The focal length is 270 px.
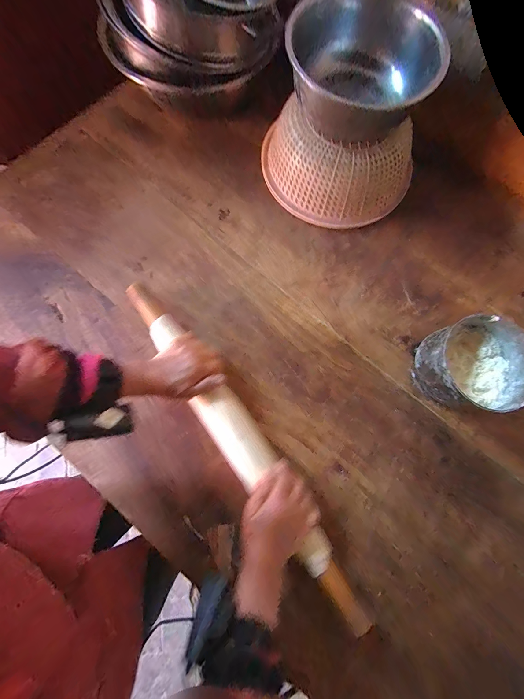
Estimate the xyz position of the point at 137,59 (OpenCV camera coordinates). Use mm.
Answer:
(-220, -521, 470)

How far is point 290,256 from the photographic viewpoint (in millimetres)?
496

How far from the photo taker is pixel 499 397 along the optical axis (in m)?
0.391

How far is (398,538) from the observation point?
1.332 ft

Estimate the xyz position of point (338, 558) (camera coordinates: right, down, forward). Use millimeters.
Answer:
(116, 305, 406)

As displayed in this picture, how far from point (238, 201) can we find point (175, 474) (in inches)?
19.79

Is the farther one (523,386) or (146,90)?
(146,90)

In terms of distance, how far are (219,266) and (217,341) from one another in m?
0.141

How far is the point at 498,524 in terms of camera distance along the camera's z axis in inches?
15.83

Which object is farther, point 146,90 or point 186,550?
point 146,90

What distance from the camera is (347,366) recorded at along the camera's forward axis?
0.450 meters

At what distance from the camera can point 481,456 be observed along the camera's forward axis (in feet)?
1.367

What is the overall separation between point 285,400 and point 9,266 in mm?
549

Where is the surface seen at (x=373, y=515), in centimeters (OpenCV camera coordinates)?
(17.4, 25.1, 41.4)

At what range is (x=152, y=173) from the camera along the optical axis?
1.776 ft

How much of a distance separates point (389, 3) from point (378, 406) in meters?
0.613

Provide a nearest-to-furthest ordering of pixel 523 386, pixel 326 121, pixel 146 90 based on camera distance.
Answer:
pixel 523 386 < pixel 326 121 < pixel 146 90

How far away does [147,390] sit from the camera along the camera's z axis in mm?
380

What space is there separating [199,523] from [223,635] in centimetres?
14.9

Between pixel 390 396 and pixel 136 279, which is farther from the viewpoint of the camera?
pixel 136 279

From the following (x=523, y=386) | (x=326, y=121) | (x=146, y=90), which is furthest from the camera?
(x=146, y=90)

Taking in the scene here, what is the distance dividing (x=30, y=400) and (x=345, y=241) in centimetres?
51.9

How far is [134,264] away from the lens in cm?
49.7
